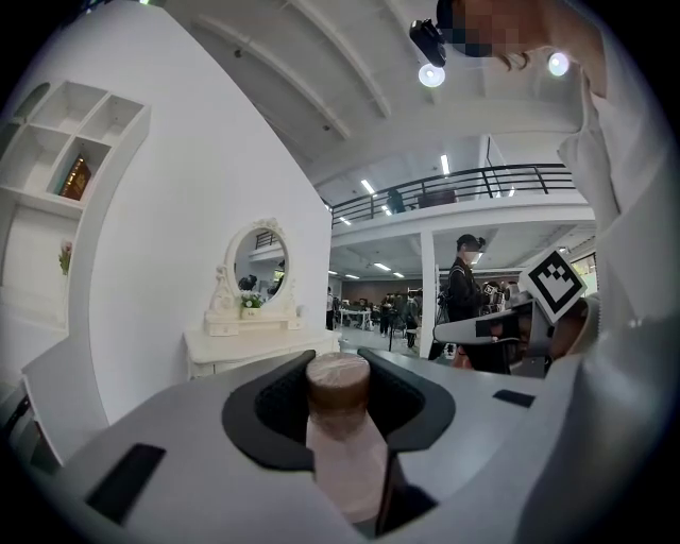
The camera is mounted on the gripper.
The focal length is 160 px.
Pick the farther one: the spot at (239,299) or the spot at (311,236). The spot at (311,236)
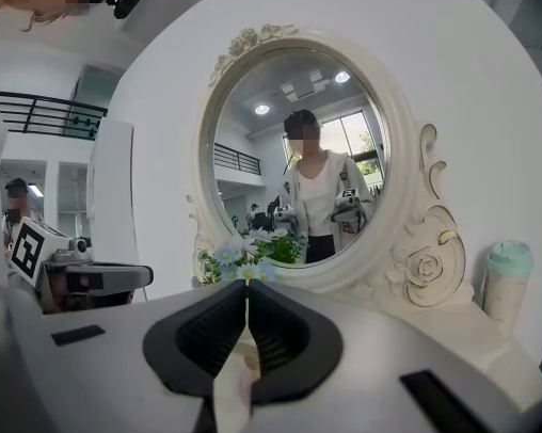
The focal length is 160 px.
Pick the farther one: the spot at (180,220) or the spot at (205,159). The spot at (180,220)
